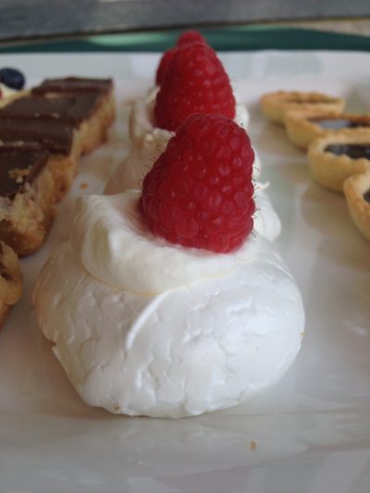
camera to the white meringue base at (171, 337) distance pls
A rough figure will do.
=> I'd say 181 mm.
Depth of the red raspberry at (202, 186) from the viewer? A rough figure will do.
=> The camera is 179 mm from the red raspberry at (202, 186).
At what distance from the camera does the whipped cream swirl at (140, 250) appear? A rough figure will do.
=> Maybe 182 mm.
